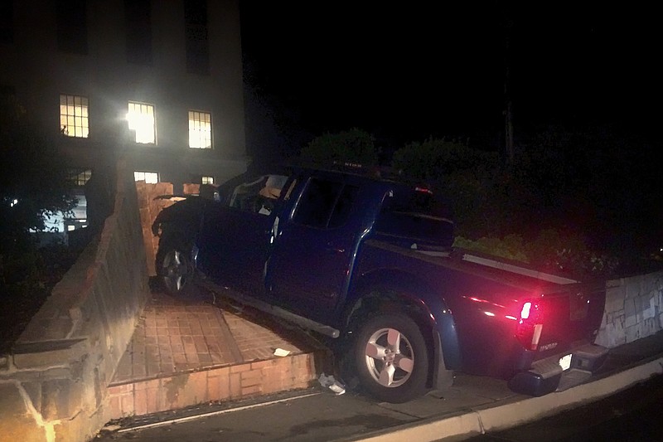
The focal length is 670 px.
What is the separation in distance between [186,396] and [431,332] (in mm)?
2228

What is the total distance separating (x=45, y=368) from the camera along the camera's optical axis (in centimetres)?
455

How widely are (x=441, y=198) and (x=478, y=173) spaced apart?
556 centimetres

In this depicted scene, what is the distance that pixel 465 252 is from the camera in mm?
7285

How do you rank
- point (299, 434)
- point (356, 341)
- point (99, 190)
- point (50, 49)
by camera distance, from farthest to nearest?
point (50, 49)
point (99, 190)
point (356, 341)
point (299, 434)

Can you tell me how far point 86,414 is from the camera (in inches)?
194

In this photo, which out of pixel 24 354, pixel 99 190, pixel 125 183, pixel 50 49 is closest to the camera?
pixel 24 354

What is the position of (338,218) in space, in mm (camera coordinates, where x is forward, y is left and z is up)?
(6711, -70, 25)

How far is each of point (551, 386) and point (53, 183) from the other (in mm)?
7764

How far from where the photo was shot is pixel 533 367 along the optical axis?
550cm

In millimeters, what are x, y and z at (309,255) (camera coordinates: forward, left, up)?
(6711, 220, -348)

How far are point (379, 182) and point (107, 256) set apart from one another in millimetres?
2730

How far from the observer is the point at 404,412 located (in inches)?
235

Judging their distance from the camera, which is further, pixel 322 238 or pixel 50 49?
pixel 50 49

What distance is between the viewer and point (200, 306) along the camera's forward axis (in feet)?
26.8

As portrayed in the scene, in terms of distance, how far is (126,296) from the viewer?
682 centimetres

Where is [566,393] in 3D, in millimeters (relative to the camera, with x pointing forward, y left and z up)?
(6656, -2332, -1711)

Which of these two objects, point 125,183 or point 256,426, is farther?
point 125,183

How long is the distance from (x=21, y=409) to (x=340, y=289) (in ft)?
9.90

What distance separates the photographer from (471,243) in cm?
941

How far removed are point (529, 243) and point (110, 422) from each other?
293 inches

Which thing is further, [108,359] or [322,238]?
[322,238]

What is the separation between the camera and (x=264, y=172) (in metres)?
7.61
